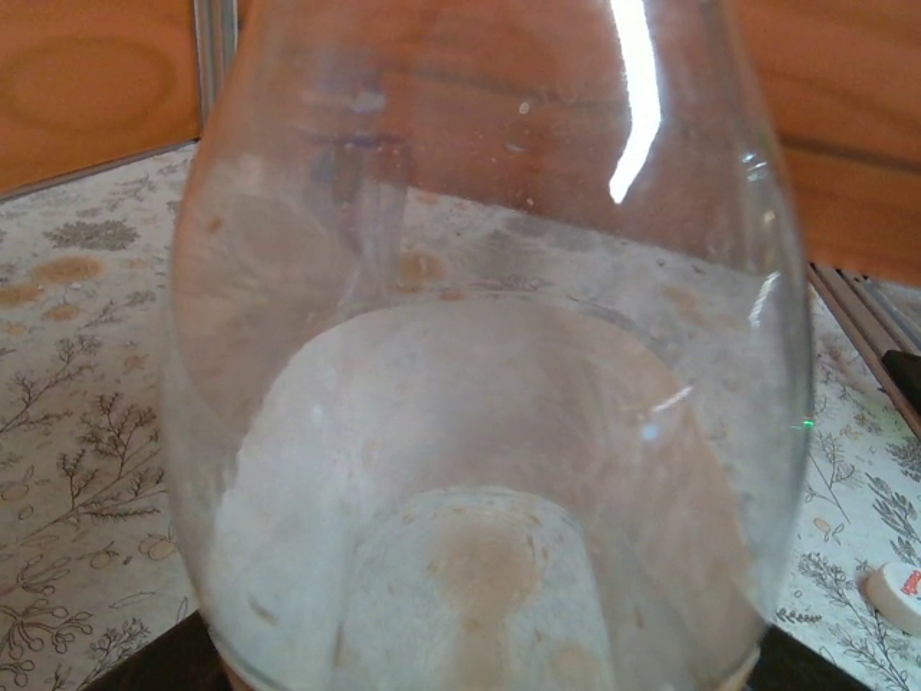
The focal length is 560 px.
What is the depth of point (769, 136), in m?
0.58
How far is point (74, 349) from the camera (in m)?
0.31
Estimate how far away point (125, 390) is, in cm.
29.0
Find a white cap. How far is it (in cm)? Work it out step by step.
Location: (894, 586)
Edge pixels: (893, 563), (893, 624)
Apparent span = 624 - 563 = 61 px
True span ≈ 2.6 cm
Depth = focal length × true span / apparent span = 560 × 2.6 / 61 = 23.9 cm
